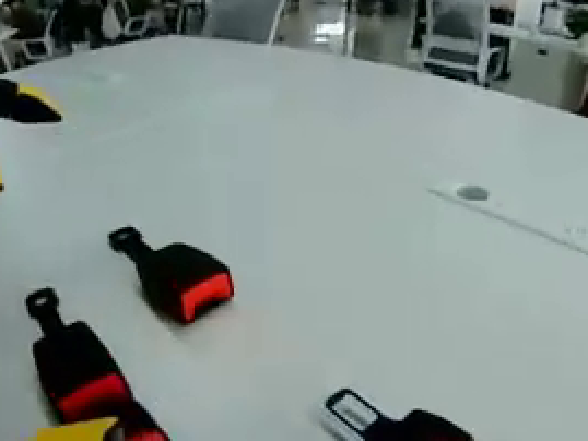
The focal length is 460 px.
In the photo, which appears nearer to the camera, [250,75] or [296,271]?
[296,271]

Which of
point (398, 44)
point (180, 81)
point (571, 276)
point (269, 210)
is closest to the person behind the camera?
point (571, 276)

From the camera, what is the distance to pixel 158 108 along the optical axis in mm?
820

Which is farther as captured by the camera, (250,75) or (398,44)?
(398,44)

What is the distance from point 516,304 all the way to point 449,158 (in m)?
0.313

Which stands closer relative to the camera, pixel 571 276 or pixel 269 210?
pixel 571 276

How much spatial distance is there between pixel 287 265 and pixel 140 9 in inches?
219.19

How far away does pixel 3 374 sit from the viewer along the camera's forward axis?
0.886 ft

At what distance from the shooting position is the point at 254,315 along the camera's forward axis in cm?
33.2

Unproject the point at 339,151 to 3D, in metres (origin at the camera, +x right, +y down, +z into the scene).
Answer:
(0.060, -0.092, 0.613)

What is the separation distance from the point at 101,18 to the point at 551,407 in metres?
5.741

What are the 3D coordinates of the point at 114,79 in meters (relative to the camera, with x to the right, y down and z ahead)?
(-0.458, -0.347, 1.062)

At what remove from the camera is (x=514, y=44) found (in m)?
2.836

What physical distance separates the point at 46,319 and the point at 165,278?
0.103 meters

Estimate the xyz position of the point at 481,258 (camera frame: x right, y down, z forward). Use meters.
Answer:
(0.168, 0.034, 0.390)

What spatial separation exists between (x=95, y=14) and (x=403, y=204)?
18.055 feet

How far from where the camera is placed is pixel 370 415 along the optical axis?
251 mm

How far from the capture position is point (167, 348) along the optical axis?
0.991 ft

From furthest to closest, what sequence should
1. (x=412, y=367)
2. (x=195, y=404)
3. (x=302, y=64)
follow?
(x=302, y=64)
(x=412, y=367)
(x=195, y=404)

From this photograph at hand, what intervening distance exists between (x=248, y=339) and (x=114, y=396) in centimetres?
10.3

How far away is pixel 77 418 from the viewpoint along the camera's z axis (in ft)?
0.742

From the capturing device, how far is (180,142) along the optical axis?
64.5cm

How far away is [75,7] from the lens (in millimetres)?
4605
